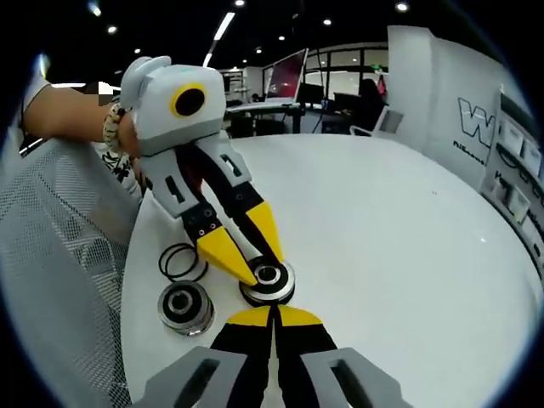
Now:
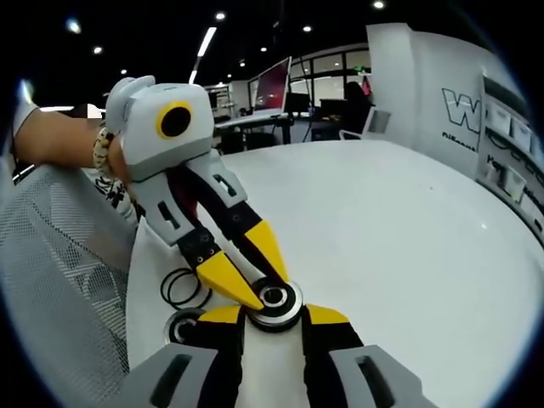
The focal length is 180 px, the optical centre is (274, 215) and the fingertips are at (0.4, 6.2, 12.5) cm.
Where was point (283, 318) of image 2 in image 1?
[274, 296]
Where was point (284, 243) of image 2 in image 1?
[282, 227]
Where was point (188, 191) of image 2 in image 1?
[195, 168]
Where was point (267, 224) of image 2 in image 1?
[268, 205]
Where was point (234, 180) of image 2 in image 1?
[240, 161]
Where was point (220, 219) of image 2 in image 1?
[223, 197]
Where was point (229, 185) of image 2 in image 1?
[235, 166]
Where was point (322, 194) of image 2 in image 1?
[326, 185]
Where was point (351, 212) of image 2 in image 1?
[352, 206]
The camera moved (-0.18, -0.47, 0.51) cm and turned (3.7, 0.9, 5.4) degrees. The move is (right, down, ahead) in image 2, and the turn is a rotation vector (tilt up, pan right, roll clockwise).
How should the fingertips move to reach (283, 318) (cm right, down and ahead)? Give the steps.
In image 1: (274, 296)
Lens distortion: too large to triangulate
Depth ≈ 10.5 cm
Right of the camera ≈ 0.6 cm
Down from the camera ≈ 6.8 cm
From the fingertips = (right, down, depth) − fingertips = (0.6, 6.8, 10.5) − (0.4, 6.2, 12.5) = (0.2, 0.6, -2.0) cm
Is that point where the fingertips would close? yes
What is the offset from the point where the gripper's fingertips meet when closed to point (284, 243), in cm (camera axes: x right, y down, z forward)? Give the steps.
In image 1: (282, 227)
Lens distortion: small
Corrected for the turn = (282, 227) rotated by (-3.7, -0.9, -5.4) degrees = (281, 238)
Parallax in y = 238 − 243 = -5 px, too small to triangulate
Depth ≈ 19.1 cm
Right of the camera = (x − centre x) × depth ÷ focal length = (284 − 274) × 19.1 ÷ 180 = 1.1 cm
Down from the camera = (y − centre y) × depth ÷ focal length = (243 − 215) × 19.1 ÷ 180 = 3.0 cm
From the fingertips = (right, down, depth) − fingertips = (1.1, 3.0, 19.1) − (0.4, 6.2, 12.5) = (0.7, -3.2, 6.6) cm
Is that point where the fingertips would close? no
